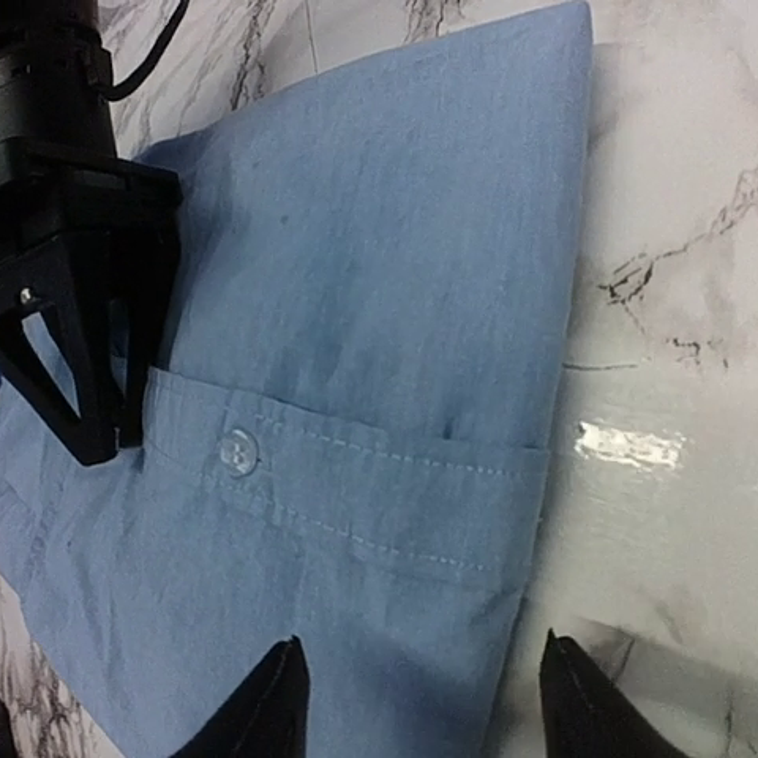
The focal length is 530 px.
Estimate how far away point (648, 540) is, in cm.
10.1
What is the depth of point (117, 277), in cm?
17.5
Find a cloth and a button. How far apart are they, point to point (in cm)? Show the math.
Cloth: at (333, 482), depth ≈ 11.8 cm
Button: at (239, 449), depth ≈ 13.5 cm
Offset in the image plane ≈ 2.9 cm
Depth offset = 13.5 - 11.8 = 1.7 cm
Distance = √(offset in the image plane² + depth offset²) = √(2.9² + 1.7²) = 3.4 cm
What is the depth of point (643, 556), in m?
0.10
